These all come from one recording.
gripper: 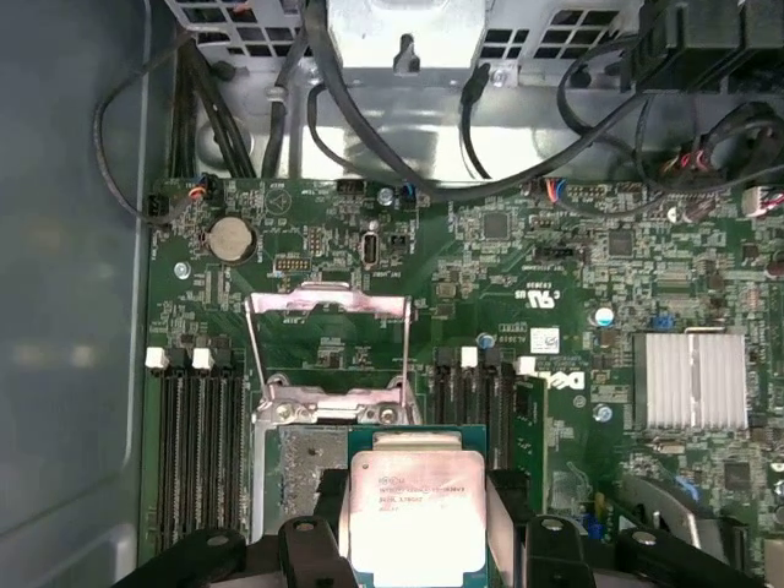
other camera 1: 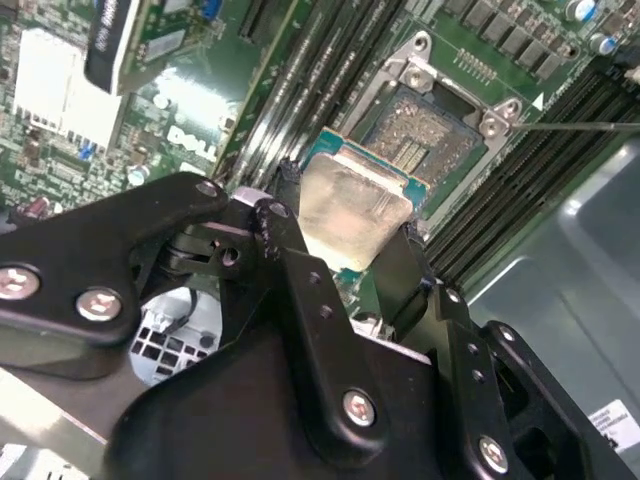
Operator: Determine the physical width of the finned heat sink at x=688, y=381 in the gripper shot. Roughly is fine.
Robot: 45 millimetres
